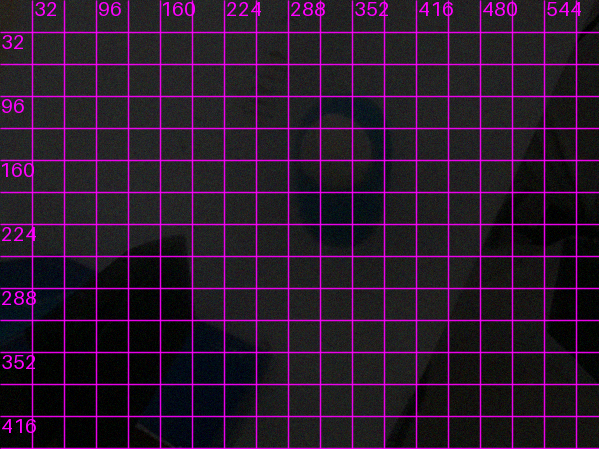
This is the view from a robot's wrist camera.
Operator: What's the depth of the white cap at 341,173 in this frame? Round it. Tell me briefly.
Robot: About 19cm.
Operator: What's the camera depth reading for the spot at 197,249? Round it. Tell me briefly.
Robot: 41cm, roughly.
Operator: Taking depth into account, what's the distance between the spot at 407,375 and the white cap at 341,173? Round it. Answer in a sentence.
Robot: It's about 26cm.
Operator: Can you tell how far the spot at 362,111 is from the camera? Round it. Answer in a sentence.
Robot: I'd estimate 20cm.
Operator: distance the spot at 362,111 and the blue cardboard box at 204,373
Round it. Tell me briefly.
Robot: Straight line: 25cm.
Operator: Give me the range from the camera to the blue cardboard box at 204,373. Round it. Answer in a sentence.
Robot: The blue cardboard box at 204,373 sits about 33cm away.
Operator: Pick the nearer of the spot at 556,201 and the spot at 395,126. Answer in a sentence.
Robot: The spot at 395,126 is nearer the lens.
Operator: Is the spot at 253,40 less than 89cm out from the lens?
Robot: yep
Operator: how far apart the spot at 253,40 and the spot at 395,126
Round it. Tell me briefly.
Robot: Roughly 15cm.
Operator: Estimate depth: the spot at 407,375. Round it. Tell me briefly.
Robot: Roughly 37cm from the viewpoint.
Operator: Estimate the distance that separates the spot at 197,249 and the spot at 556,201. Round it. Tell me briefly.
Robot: 46cm
